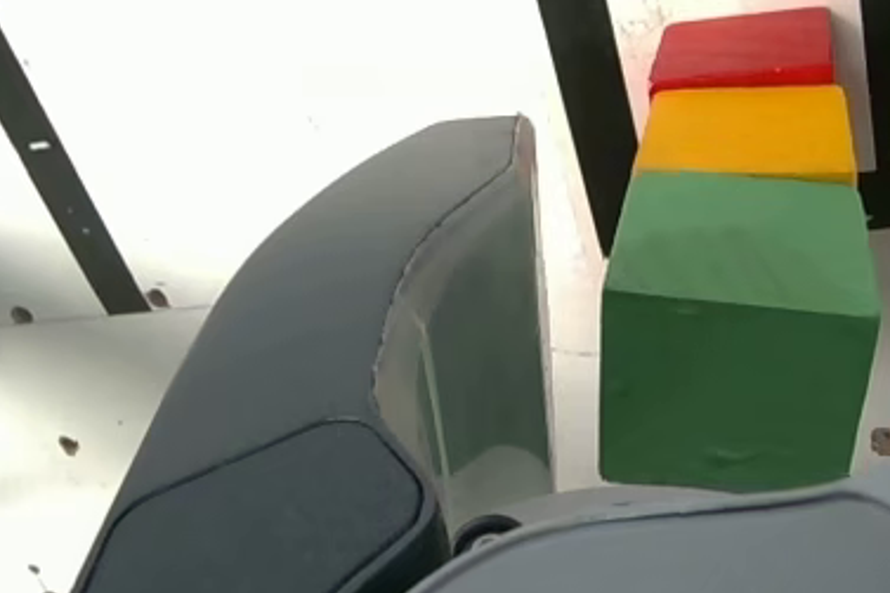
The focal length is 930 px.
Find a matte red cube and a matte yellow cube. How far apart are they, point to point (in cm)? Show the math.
Matte red cube: pixel (756, 50), depth ≈ 20.9 cm
Matte yellow cube: pixel (789, 133), depth ≈ 17.6 cm
Gap across the image ≈ 2.2 cm
Depth gap = 20.9 - 17.6 = 3.3 cm
Straight-line distance = √(gap across the image² + depth gap²) = √(2.2² + 3.3²) = 4.0 cm
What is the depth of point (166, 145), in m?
0.29
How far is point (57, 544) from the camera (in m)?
0.42
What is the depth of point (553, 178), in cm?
26.7
